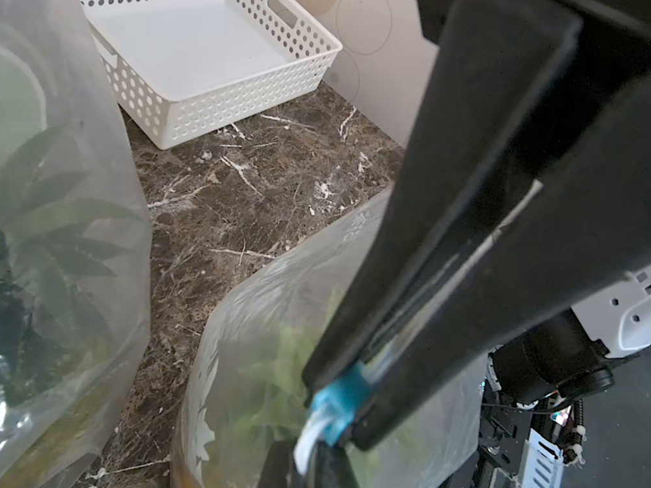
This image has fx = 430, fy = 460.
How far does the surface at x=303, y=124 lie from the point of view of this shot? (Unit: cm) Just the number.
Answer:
64.7
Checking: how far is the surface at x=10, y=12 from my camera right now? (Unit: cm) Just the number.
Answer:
14.7
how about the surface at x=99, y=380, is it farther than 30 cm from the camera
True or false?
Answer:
False.
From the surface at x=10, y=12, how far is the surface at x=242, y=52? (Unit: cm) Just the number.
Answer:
56.4
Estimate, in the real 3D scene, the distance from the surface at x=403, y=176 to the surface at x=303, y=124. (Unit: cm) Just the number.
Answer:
59.0
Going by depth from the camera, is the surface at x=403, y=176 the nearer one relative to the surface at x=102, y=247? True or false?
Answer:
True.
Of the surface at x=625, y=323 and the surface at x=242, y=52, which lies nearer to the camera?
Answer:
surface at x=625, y=323
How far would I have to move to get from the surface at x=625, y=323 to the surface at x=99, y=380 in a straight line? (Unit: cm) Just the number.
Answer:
40.3
